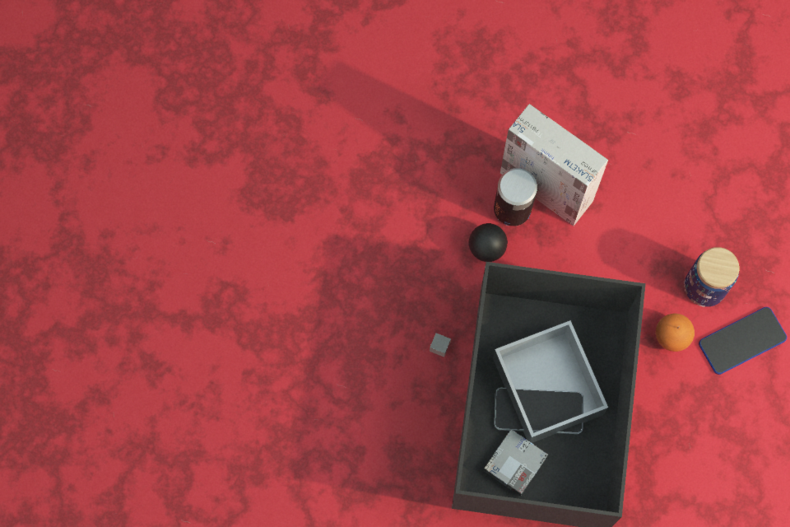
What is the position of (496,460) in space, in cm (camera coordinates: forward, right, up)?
(268.1, 16.8, -32.6)

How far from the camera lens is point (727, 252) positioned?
2685 millimetres

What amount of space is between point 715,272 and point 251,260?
78.9 cm

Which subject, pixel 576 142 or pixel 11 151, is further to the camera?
pixel 11 151

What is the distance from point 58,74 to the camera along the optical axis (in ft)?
9.539

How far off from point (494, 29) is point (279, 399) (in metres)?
0.778

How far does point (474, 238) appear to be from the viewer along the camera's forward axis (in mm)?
2763

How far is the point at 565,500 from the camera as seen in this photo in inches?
105.84

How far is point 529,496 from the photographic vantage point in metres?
2.690

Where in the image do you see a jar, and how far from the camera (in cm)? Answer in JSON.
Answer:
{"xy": [712, 277], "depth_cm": 267.3}

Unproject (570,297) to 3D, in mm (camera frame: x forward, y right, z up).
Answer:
(2741, 297, -58)

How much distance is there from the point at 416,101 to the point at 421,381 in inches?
20.07

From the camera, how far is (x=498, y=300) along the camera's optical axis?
109.69 inches

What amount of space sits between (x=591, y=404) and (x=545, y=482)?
15.3 cm

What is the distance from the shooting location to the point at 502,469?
2676mm

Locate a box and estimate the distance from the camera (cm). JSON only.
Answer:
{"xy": [554, 163], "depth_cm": 264.0}

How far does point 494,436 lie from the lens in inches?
107.04
